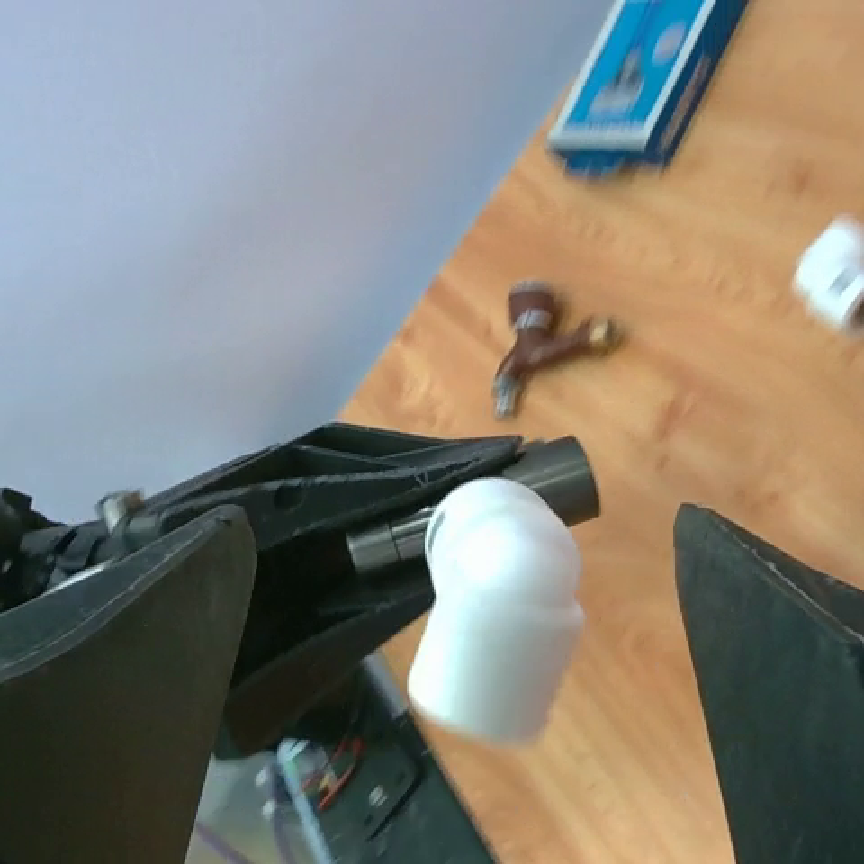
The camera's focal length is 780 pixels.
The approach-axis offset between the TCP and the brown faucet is 34cm.
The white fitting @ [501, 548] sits 3cm from the gripper's fingertips.
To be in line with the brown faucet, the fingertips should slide 6cm right.
